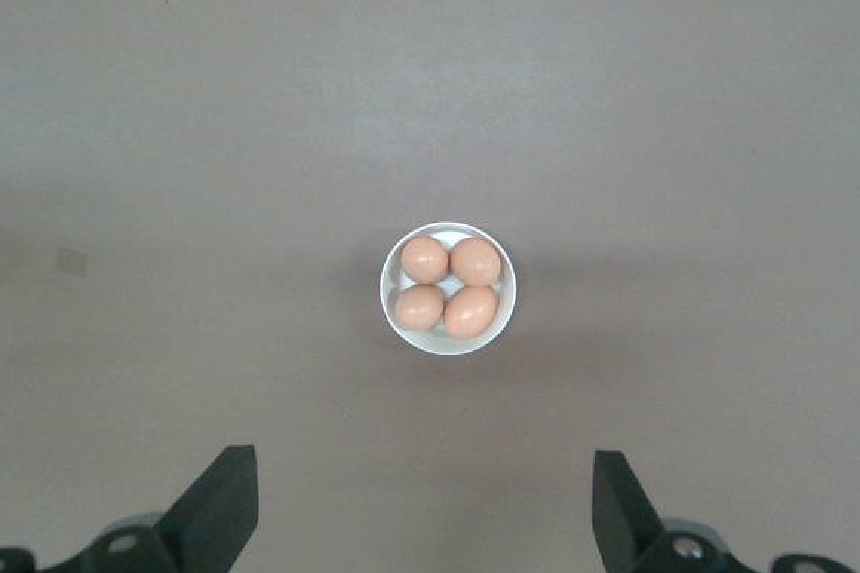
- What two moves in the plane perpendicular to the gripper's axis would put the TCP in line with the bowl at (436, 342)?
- It's 1.4 cm to the left and 5.9 cm down in the gripper's frame.
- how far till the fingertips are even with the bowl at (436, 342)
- Something like 35.0 cm.
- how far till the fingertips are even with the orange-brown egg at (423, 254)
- Something like 33.5 cm.
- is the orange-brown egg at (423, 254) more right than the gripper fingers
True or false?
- False
